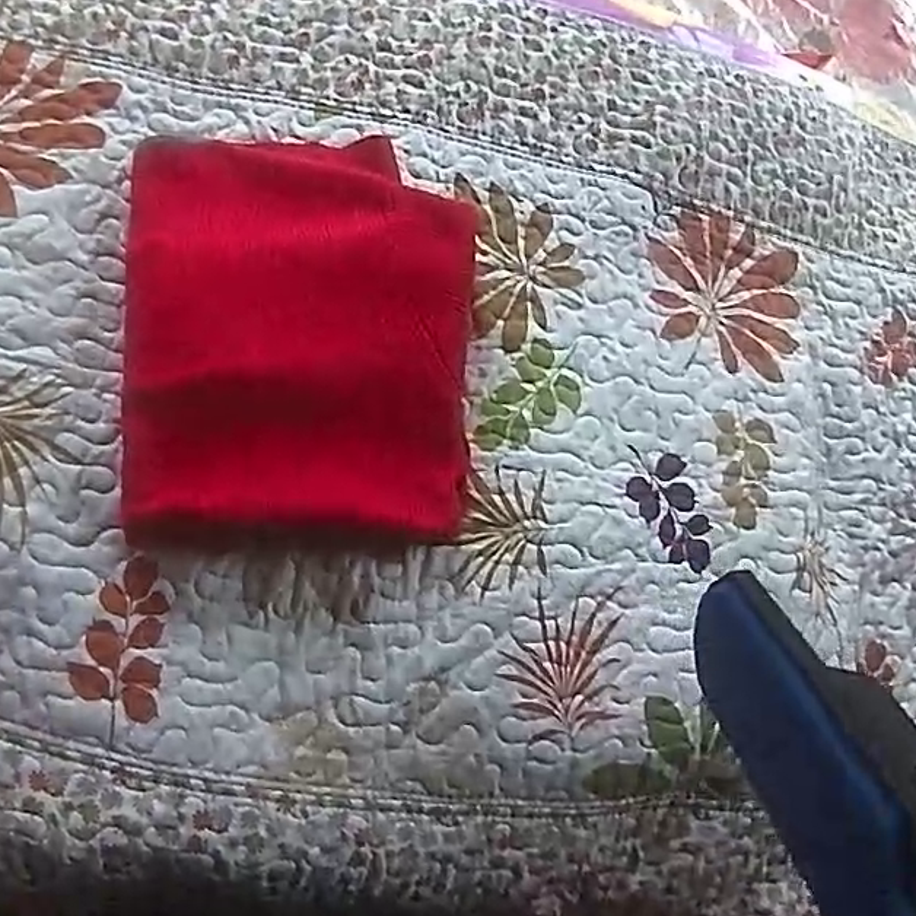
Give me the width of the folded red garment at [293, 347], please. -> 0.233 m
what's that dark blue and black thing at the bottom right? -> looks like a gripper finger
What's the camera depth reading for the bed at [627, 476]? -> 0.614 m
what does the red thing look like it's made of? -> soft fabric
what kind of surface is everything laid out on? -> it's a pale quilted bedspread with a leaf and flower print.
